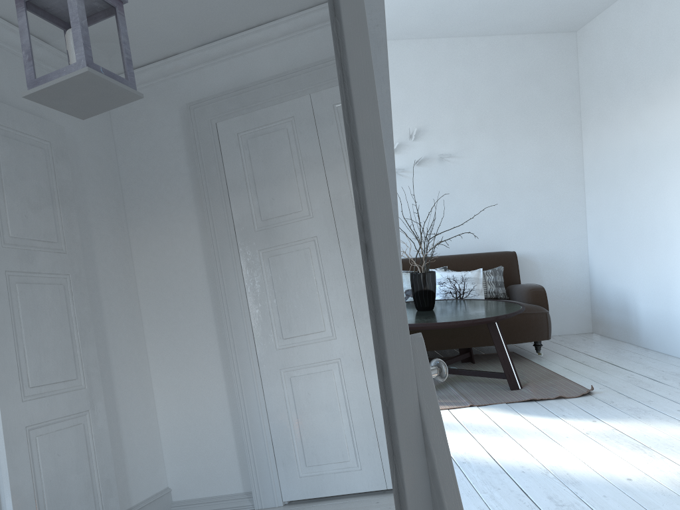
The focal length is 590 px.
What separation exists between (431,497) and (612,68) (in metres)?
5.12

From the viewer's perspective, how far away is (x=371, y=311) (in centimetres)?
66

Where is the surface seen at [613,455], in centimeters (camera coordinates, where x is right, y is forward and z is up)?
(120, 258, -83)

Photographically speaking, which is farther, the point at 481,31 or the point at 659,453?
the point at 481,31

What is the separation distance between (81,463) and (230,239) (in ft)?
0.75

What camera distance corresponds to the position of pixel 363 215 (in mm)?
666

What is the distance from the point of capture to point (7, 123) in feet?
1.47

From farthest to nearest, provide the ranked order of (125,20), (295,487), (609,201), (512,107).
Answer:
(512,107)
(609,201)
(295,487)
(125,20)

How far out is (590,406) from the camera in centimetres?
332

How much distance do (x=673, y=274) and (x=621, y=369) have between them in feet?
2.76

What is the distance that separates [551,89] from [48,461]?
18.9 feet

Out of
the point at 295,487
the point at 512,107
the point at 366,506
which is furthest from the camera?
the point at 512,107

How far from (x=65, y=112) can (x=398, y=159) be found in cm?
502

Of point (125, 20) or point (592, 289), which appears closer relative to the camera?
point (125, 20)

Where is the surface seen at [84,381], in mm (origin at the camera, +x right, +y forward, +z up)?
(-201, 463, -91)

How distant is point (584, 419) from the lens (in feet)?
10.2

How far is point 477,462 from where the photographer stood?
2611mm

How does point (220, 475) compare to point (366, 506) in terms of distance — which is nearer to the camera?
point (220, 475)

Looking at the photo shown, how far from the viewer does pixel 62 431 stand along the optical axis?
0.45 metres

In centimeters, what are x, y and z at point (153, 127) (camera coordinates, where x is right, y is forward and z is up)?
(-17, 52, 12)

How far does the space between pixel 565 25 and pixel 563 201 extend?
1.57 metres

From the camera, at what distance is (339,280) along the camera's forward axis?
64cm

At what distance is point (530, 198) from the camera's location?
5.48 meters
